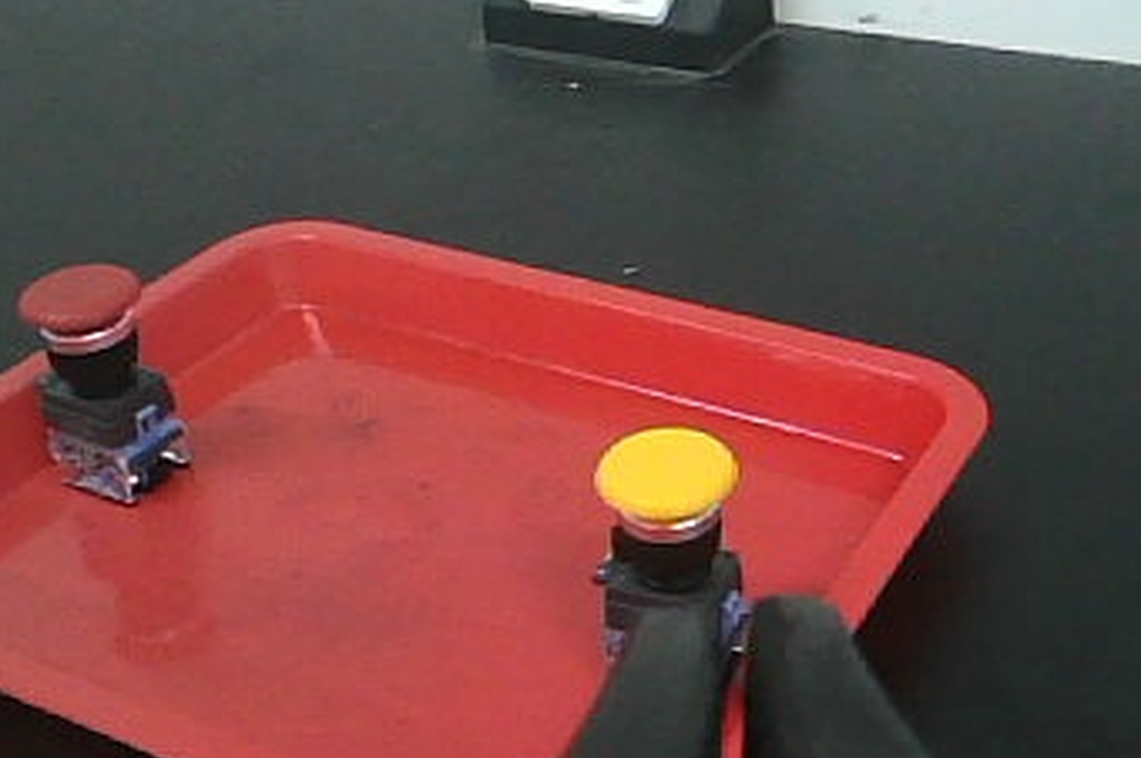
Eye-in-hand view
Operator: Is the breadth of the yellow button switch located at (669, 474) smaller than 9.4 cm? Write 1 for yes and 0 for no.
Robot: 1
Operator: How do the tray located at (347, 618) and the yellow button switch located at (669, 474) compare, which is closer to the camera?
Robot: The yellow button switch is the nearer one.
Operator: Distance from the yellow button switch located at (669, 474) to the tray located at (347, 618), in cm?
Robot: It comes to 13.4 cm.
